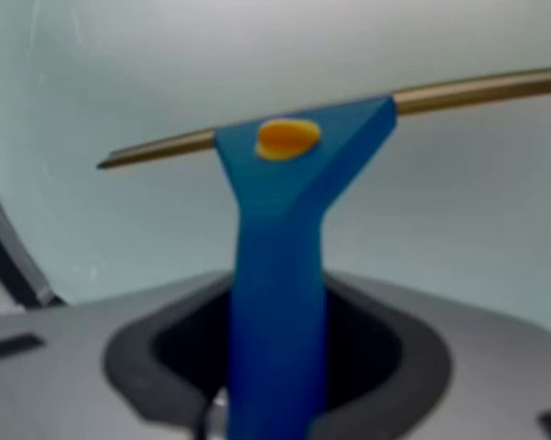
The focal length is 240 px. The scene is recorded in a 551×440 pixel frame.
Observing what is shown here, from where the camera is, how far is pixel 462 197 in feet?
0.403

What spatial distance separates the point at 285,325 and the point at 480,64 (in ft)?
0.465

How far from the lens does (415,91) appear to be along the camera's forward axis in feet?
0.321

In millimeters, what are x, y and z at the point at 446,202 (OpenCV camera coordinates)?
(100, -6, 127)

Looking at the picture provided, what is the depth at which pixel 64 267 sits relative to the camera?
445 mm

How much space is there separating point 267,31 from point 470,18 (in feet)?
0.332

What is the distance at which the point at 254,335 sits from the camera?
0.085m

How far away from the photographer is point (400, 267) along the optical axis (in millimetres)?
166

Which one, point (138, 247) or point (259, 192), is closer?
point (259, 192)

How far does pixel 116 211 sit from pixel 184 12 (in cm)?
20.8

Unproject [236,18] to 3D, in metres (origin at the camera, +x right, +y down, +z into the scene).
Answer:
(-0.021, -0.103, 0.097)

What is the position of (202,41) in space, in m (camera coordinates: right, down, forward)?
(-0.043, -0.098, 0.109)

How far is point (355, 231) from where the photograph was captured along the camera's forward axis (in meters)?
0.158

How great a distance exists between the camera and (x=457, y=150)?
0.354ft

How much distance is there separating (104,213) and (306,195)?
0.255 m

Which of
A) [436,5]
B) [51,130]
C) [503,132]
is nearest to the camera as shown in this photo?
[436,5]

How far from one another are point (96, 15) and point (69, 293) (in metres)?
0.733

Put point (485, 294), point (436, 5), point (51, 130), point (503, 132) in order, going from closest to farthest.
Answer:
point (436, 5) → point (503, 132) → point (485, 294) → point (51, 130)

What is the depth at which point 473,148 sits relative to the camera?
4.12 inches

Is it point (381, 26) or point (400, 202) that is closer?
point (381, 26)

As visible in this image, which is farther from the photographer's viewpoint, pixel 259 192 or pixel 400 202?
pixel 400 202

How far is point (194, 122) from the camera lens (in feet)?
0.468

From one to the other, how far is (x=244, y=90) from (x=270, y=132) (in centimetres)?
4.3
